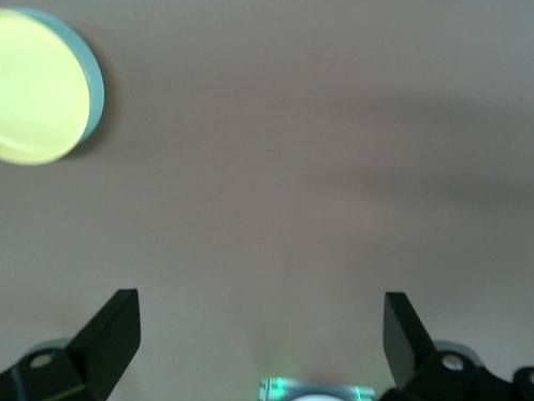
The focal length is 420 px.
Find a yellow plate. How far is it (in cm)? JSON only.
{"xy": [17, 87], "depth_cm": 51.8}
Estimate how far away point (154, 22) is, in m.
0.50
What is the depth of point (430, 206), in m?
0.57
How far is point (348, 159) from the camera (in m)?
0.55
